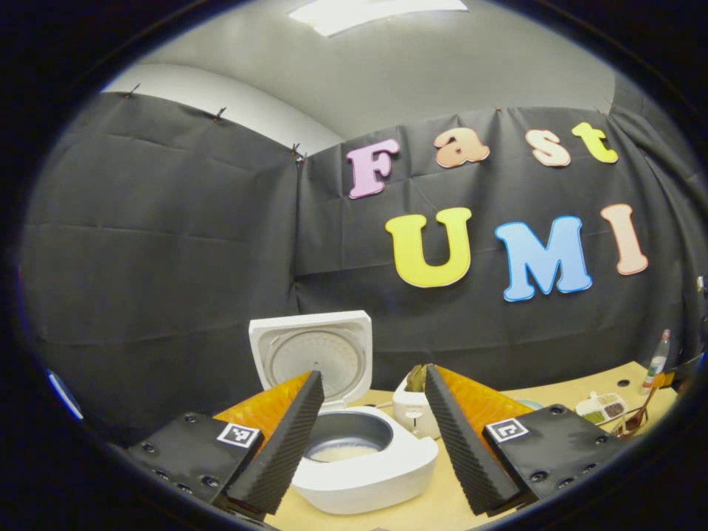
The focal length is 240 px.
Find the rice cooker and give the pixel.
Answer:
(366, 460)

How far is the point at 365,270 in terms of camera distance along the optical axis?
1.039m

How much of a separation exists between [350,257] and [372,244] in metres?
0.126

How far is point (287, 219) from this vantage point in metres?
1.313

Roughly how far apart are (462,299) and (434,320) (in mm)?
145

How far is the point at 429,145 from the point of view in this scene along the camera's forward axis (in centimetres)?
95.5

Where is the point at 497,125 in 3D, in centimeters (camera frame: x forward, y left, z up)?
(75.8, -65.6, 75.5)

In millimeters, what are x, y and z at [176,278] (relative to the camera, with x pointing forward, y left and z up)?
(720, 687, -54)

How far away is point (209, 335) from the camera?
0.795 metres

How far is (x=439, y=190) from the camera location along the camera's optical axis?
904 mm

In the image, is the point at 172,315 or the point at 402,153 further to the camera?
the point at 402,153

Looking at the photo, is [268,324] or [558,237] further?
[558,237]

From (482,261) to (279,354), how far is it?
2.489ft

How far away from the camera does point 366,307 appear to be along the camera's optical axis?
3.302ft

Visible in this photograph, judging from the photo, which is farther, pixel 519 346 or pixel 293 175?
pixel 293 175

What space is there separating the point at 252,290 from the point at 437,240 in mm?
859

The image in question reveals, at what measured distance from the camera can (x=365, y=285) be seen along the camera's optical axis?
1.028 metres

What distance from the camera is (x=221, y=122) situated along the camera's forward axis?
91.0cm
